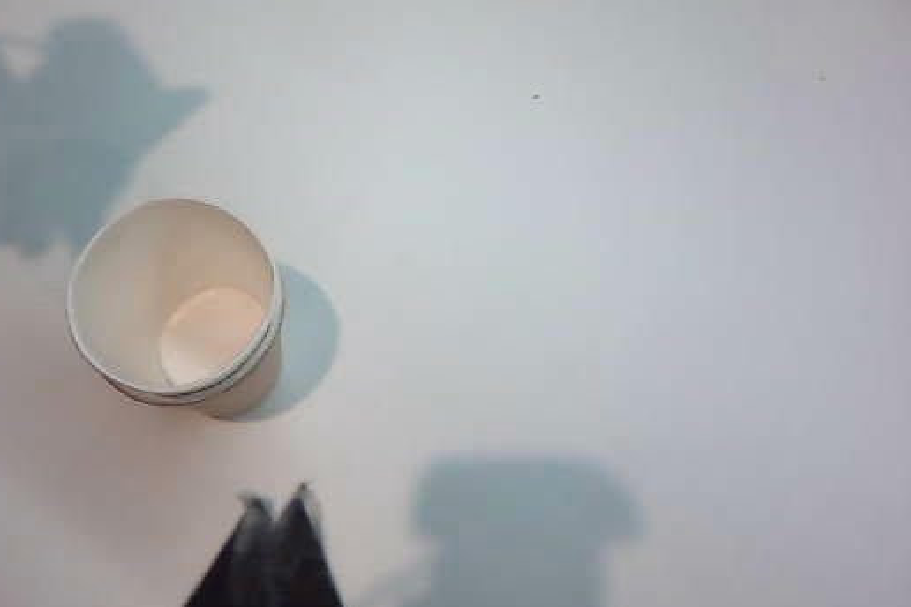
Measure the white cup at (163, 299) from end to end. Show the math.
True span ≈ 7.9 cm
Edge pixels: (71, 282), (279, 322)
Span in the image = √((279 − 71)² + (322 − 282)²) = 212 px
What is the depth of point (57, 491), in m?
0.369
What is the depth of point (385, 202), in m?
0.426
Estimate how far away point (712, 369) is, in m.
0.383
